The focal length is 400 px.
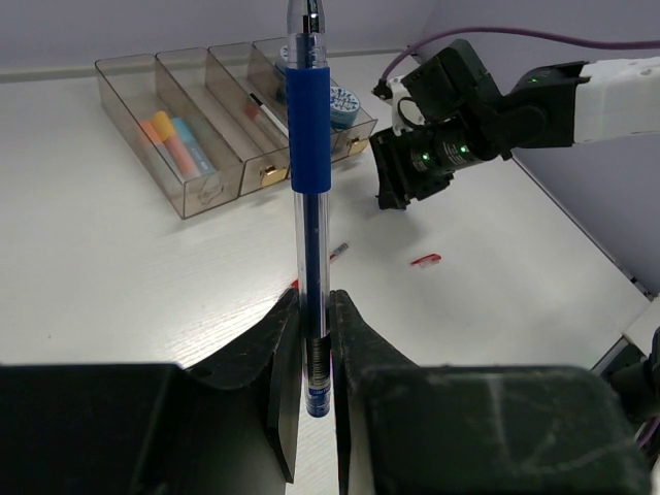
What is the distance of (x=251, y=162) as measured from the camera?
478mm

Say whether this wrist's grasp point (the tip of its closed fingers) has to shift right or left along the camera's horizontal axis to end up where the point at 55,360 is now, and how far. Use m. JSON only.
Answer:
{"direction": "left", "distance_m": 0.242}

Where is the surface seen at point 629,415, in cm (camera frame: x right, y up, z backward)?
(37.7, -20.5, -50.7)

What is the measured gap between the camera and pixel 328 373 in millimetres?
131

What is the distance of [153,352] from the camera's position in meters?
0.387

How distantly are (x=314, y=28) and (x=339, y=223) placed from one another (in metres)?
0.473

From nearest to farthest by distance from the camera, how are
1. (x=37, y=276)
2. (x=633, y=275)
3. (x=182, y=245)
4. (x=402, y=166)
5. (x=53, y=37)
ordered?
1. (x=37, y=276)
2. (x=182, y=245)
3. (x=402, y=166)
4. (x=53, y=37)
5. (x=633, y=275)

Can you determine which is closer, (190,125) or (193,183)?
(193,183)

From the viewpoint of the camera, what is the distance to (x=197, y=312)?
0.423 metres

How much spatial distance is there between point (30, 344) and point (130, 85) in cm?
37.6

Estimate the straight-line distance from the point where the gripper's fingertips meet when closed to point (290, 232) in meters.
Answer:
0.376

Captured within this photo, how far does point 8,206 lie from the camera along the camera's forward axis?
1.375 ft

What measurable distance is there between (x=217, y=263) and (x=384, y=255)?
8.69 inches

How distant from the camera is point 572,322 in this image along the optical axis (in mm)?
597

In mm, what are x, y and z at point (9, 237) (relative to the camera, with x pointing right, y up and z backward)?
(-326, 16, -402)

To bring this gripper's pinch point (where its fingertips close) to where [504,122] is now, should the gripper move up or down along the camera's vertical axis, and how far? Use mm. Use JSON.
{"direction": "up", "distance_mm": 139}

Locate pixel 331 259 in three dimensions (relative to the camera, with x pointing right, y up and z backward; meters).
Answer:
(-0.002, -0.007, -0.512)

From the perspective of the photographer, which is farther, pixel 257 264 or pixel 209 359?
pixel 257 264

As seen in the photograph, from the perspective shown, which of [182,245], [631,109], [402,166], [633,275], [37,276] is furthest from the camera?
[633,275]

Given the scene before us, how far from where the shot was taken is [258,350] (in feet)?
0.289

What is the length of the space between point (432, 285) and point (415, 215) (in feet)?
0.396

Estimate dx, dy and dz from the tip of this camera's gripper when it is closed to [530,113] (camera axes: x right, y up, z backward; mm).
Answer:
(183, 141, -209)

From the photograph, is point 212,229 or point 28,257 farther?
point 212,229

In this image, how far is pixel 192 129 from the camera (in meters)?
0.536

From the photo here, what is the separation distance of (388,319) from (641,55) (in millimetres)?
601

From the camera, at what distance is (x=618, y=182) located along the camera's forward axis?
2.354 feet

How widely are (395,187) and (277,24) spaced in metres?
0.410
